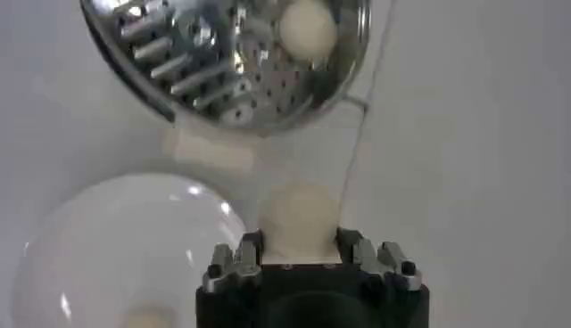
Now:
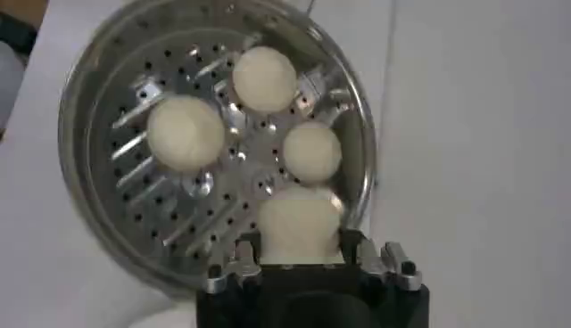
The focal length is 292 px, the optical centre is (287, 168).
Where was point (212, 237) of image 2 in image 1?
[202, 86]
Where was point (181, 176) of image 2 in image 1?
[178, 17]
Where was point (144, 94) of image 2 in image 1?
out of view
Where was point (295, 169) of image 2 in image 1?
[290, 45]
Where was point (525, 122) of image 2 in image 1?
[519, 86]
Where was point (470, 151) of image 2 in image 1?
[461, 102]
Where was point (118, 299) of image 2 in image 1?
[103, 157]
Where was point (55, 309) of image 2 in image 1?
[42, 151]
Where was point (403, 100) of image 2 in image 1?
[405, 34]
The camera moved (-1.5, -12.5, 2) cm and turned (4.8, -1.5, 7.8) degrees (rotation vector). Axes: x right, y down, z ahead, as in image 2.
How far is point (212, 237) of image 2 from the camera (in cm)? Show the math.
Match in image 1: (202, 86)
Lens distortion: small
With the camera's turn undone = (202, 86) rotated by (-4.8, 1.5, -7.8) degrees = (203, 124)
Parallax in y = 124 - 237 = -113 px
Pixels from centre = 124 - 168 = -44 px
Depth = (focal length * move down - pixels from centre * move ahead) / parallax = (292 * (-12.5) - (-44) * 2) / (-113) = (-3650 - (-88)) / (-113) = -3562 / (-113) = 31.5 cm
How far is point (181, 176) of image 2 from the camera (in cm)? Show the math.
Match in image 1: (178, 17)
Lens distortion: small
With the camera's turn undone = (178, 17) rotated by (-4.8, 1.5, -7.8) degrees = (173, 63)
Parallax in y = 63 - 176 = -113 px
Pixels from centre = 63 - 168 = -105 px
Depth = (focal length * move down - pixels from centre * move ahead) / parallax = (292 * (-12.5) - (-105) * 2) / (-113) = (-3650 - (-210)) / (-113) = -3440 / (-113) = 30.4 cm
